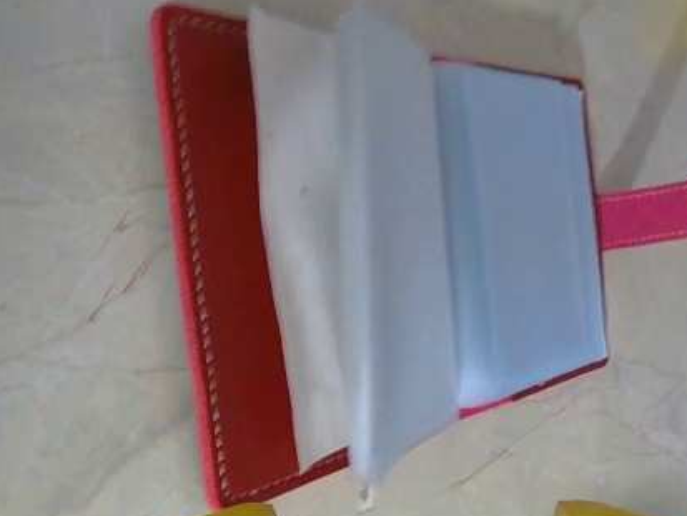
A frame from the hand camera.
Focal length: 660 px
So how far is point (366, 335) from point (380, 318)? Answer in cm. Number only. 0.6
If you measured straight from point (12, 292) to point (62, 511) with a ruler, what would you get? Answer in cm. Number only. 4.2
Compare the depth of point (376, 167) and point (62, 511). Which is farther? point (376, 167)
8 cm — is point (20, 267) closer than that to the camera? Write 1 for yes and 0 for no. 0
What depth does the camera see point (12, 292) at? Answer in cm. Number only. 12.2
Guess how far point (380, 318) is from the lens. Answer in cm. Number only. 14.2
